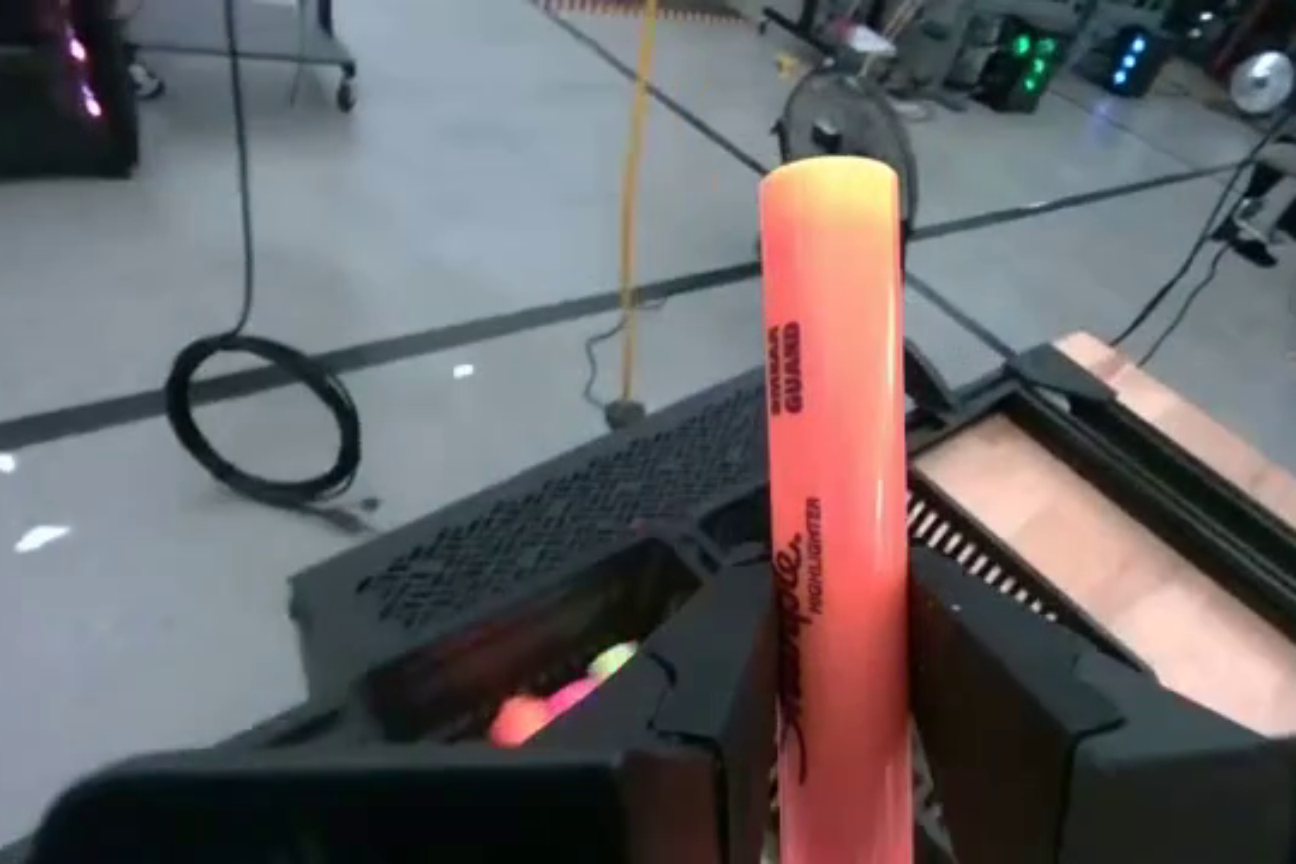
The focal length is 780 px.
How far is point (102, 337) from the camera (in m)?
1.414
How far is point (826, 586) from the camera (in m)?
0.091
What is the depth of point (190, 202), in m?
1.773
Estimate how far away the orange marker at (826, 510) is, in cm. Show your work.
Physical span ≈ 1.6 cm
Edges: (772, 512), (904, 508)
Span in pixels = sqrt((904 - 772)^2 + (512 - 508)^2) = 132 px
Depth = focal length * physical span / span in pixels = 780 * 1.6 / 132 = 9.5 cm
